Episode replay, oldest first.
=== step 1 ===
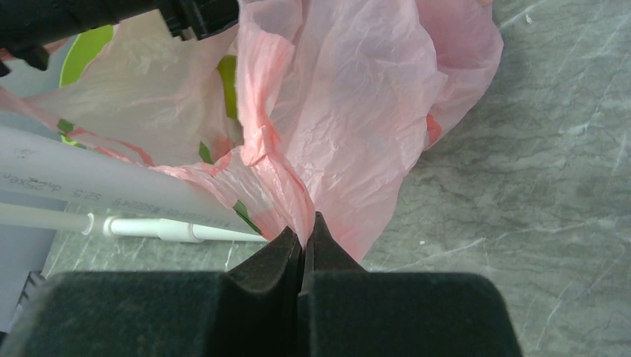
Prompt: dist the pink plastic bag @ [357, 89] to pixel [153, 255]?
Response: about 39.8 cm

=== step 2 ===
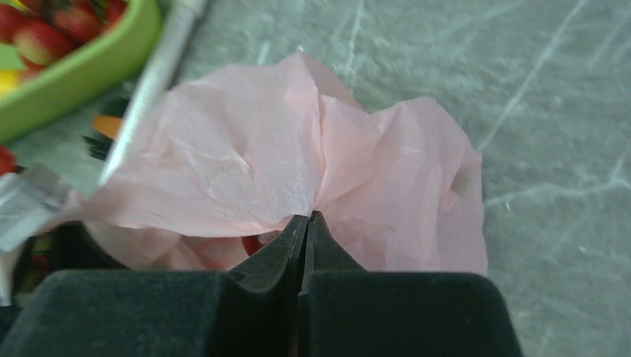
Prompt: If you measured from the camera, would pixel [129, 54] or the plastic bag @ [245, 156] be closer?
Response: the plastic bag @ [245, 156]

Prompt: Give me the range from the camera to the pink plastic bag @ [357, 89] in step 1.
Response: about 19.9 cm

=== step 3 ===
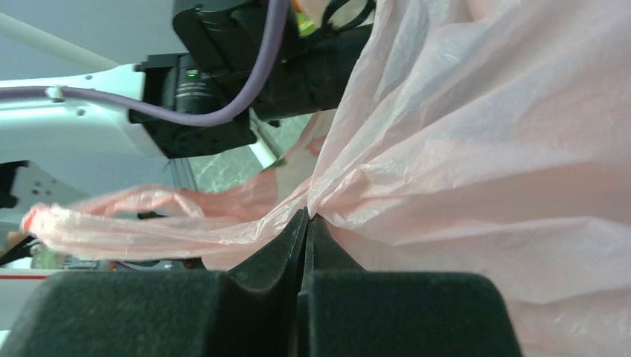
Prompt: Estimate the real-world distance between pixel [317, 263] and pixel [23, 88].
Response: about 27.9 cm

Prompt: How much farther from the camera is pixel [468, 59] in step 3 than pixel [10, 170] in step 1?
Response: 5.7 cm

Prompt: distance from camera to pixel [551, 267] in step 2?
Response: about 30.6 cm

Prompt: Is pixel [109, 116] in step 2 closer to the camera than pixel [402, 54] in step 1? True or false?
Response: false

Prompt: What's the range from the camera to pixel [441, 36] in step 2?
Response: about 35.0 cm

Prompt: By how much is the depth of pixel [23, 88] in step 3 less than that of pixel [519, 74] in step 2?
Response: 10.1 cm

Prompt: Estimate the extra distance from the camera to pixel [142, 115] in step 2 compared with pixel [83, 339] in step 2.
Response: about 30.6 cm

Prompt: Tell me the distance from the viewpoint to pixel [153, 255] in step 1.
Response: about 45.2 cm

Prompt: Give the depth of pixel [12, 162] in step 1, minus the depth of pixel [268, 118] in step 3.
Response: -13.5 cm

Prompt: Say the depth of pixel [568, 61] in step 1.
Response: about 23.9 cm

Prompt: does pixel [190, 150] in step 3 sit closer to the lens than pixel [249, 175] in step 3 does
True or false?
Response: true

